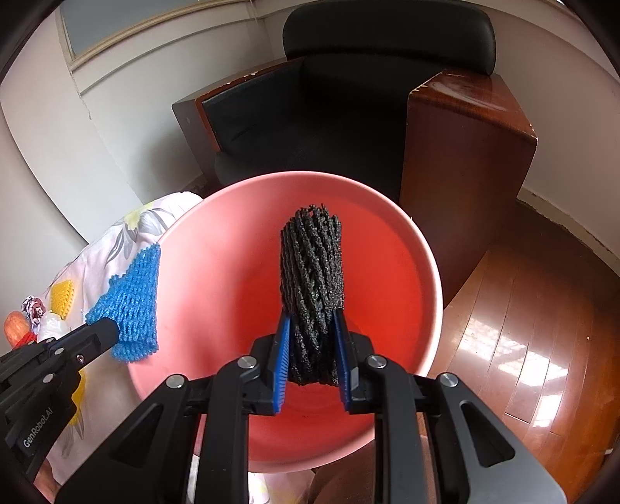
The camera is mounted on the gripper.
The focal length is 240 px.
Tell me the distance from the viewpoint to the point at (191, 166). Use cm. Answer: 108 cm.
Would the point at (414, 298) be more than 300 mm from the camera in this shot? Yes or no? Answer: No.
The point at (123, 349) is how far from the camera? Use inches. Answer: 4 in.
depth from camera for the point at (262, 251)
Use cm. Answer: 26 cm.
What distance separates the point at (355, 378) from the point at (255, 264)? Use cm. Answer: 21 cm.
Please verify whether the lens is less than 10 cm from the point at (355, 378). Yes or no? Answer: Yes.
